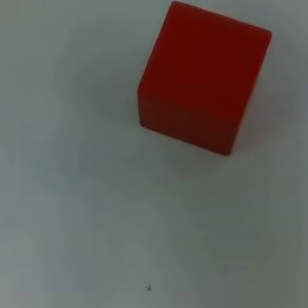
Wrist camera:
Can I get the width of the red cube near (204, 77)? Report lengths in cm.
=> About 4.9 cm across.
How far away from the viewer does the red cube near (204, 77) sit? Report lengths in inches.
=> Estimated at 12.9 in.
